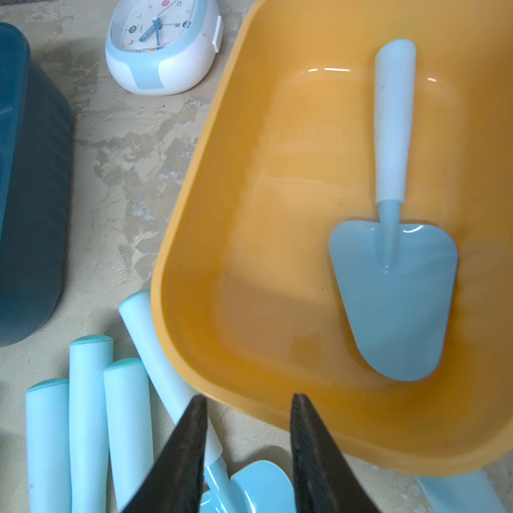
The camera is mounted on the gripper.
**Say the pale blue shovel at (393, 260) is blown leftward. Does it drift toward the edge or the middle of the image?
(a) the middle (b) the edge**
a

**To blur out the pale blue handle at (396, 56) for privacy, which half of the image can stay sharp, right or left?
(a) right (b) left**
b

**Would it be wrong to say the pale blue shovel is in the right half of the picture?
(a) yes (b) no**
b

